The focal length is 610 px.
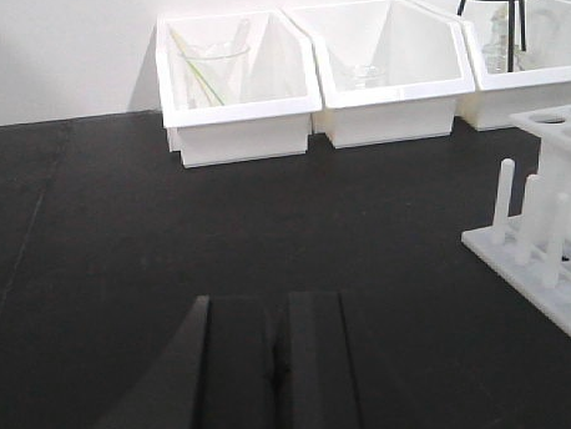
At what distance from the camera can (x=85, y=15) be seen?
750 millimetres

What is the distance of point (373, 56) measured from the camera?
0.83 m

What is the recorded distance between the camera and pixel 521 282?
16.69 inches

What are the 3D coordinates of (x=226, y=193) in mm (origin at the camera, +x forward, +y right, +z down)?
(580, -56, -19)

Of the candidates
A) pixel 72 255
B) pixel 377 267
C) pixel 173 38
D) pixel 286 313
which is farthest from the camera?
pixel 173 38

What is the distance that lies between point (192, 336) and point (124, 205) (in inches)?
19.20

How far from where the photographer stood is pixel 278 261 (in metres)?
0.47

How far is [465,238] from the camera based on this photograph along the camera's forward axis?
479 mm

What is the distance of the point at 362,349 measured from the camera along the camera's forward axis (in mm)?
100

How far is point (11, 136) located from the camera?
750 mm

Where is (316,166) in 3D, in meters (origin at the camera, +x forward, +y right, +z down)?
(0.624, 0.031, -0.049)

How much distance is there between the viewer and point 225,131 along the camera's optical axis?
62.0 centimetres

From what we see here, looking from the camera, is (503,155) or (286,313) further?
(503,155)

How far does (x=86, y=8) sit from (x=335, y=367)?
75.3cm

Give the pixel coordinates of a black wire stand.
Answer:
[511, 36]

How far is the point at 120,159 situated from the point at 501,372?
458mm

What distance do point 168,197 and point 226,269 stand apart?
0.470 feet

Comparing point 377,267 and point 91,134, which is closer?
point 377,267
